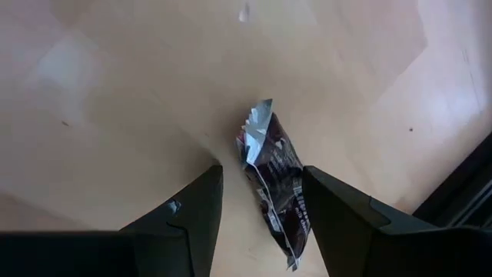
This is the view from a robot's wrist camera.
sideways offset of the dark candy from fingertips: Right by 0.1 cm
